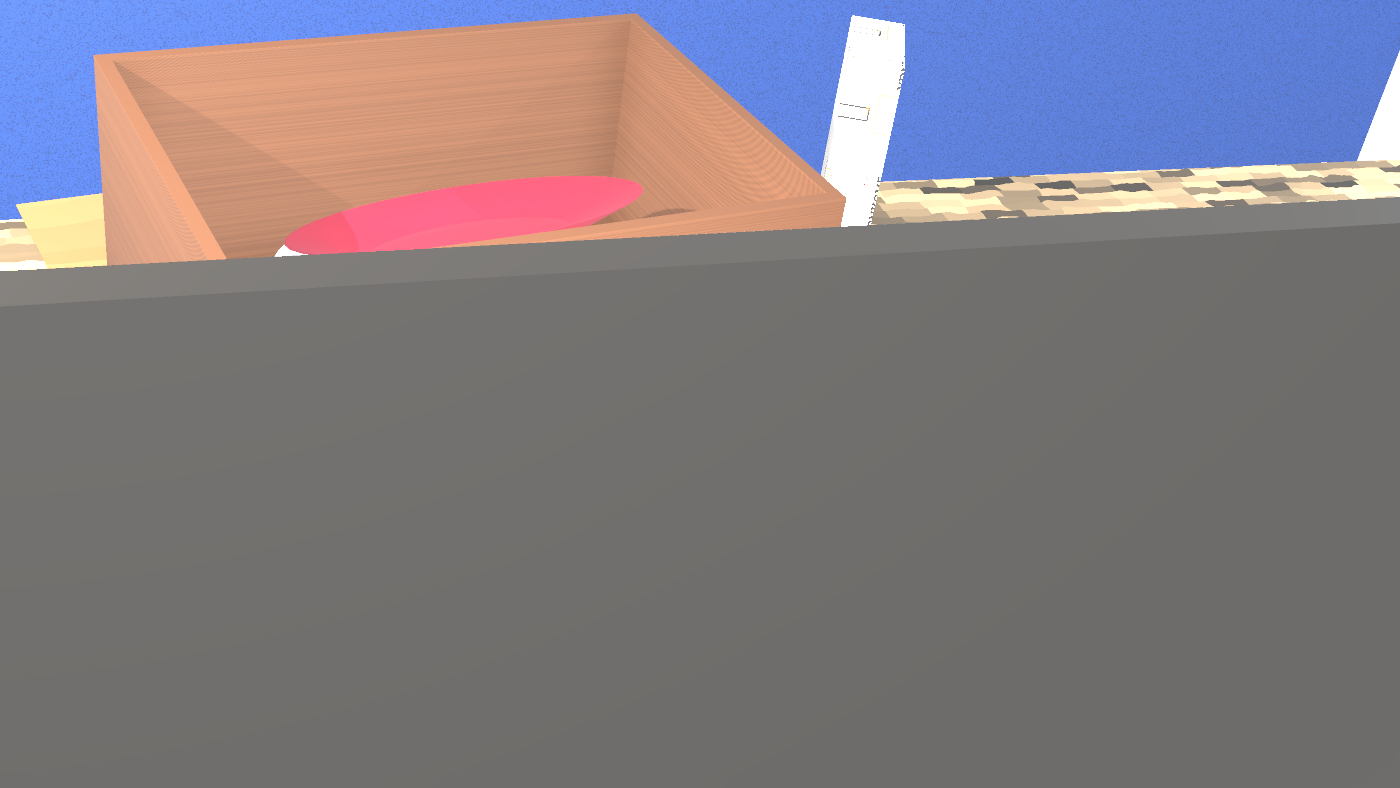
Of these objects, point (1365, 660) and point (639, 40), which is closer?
point (1365, 660)

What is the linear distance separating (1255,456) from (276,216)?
0.764 meters

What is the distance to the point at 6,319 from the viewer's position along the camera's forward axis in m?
0.504

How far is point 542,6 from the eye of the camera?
5.395ft

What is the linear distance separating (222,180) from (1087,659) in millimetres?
723

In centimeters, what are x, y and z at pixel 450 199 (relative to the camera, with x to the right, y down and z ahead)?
(-18.3, -14.2, 126.3)

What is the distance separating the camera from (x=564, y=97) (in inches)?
51.63

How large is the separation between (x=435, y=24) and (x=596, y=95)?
1.177 ft

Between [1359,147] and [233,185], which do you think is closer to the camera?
[233,185]

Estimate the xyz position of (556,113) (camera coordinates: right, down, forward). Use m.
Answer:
(-0.109, -0.214, 1.316)

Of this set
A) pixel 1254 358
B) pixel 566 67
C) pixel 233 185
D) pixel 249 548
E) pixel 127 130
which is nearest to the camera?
pixel 249 548

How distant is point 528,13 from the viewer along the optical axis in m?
1.644

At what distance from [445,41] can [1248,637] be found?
0.714 meters

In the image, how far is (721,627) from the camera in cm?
68.3

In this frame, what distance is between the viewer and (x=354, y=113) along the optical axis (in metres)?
1.232

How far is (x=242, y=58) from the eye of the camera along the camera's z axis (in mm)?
1168

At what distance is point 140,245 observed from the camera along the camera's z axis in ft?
3.604
